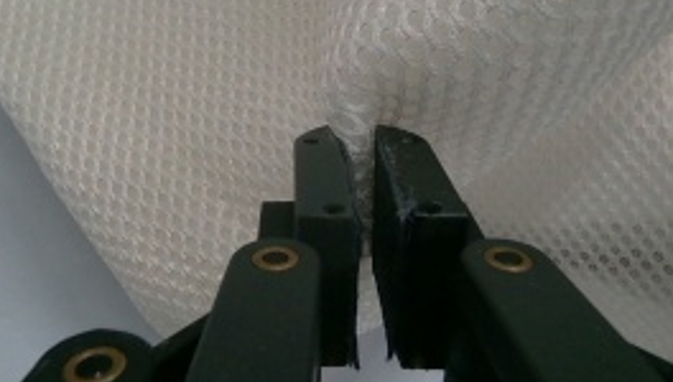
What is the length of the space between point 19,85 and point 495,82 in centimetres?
13.4

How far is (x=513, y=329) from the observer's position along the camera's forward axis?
0.064 m

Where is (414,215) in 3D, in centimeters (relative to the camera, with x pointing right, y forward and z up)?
(1.1, 8.1, -0.3)

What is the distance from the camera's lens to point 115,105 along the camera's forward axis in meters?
0.158

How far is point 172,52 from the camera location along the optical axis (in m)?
0.166

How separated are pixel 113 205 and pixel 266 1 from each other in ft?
0.256

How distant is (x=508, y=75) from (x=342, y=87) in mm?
33

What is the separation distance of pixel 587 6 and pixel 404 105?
0.137 feet

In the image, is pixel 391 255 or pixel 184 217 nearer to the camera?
pixel 391 255

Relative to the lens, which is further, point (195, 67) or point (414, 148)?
point (195, 67)

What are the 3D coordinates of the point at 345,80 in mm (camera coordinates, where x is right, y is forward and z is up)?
(2, 115, 23)

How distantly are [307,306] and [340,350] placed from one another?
0.023 metres

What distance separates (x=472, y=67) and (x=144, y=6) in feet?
0.373

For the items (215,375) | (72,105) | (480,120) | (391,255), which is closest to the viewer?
(215,375)

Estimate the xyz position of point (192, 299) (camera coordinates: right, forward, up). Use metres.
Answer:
(-0.037, 0.142, -0.028)

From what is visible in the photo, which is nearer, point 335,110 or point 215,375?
point 215,375

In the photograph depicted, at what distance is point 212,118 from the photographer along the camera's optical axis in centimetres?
16.0

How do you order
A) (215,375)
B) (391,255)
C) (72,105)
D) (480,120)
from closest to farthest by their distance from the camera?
(215,375) < (391,255) < (480,120) < (72,105)

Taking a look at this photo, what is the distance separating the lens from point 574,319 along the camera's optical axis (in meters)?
0.065

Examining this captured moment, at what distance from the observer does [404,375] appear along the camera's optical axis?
199 millimetres

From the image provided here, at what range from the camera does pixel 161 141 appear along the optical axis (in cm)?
15.7

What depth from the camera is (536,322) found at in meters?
0.065

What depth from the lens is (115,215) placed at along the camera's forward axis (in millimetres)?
148
